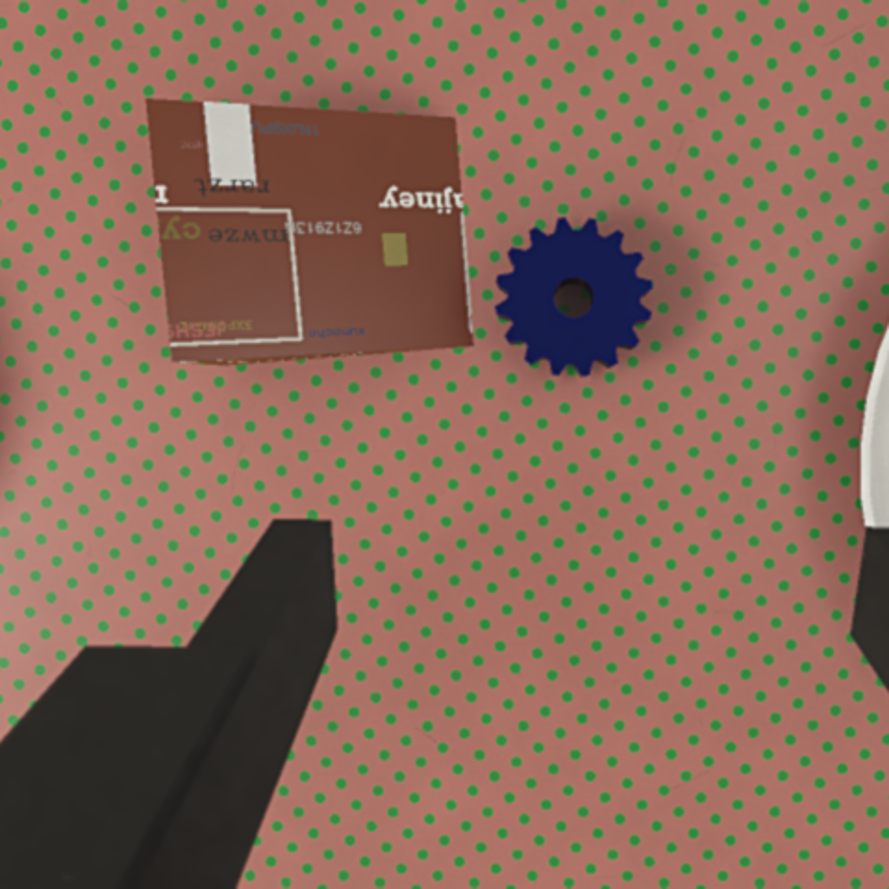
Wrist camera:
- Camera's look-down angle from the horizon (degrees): 82
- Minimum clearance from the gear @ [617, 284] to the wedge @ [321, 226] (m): 0.008
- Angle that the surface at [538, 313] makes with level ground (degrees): 0
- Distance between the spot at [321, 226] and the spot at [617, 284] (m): 0.084
